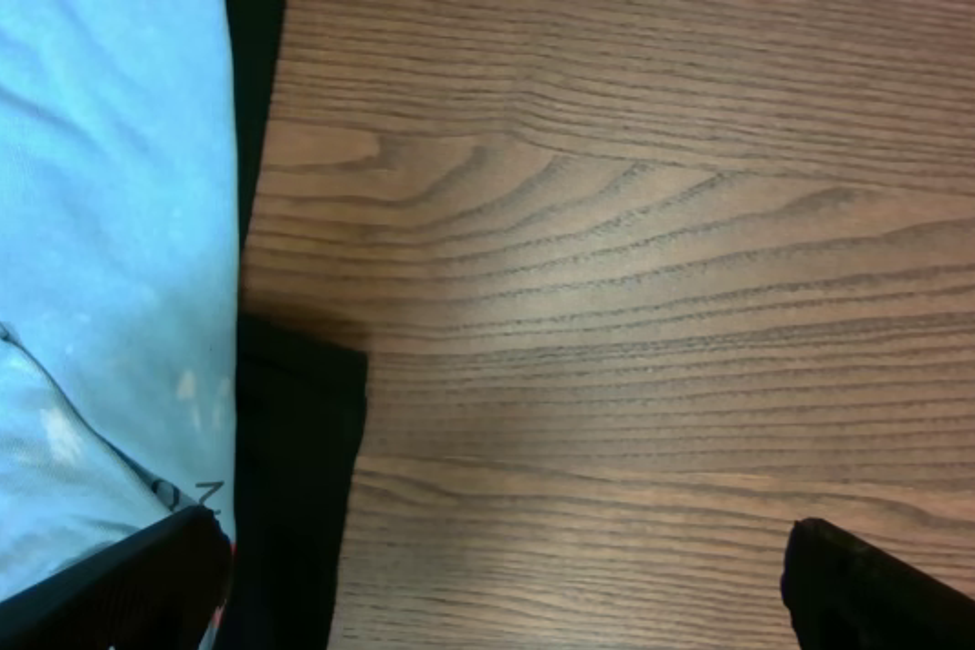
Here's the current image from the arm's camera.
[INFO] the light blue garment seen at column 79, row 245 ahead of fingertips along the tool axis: 12.5 cm.
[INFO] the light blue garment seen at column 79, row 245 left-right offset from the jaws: Left by 14.7 cm.
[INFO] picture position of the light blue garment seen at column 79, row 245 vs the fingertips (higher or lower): Higher.
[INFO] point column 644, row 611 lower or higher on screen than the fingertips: Lower.
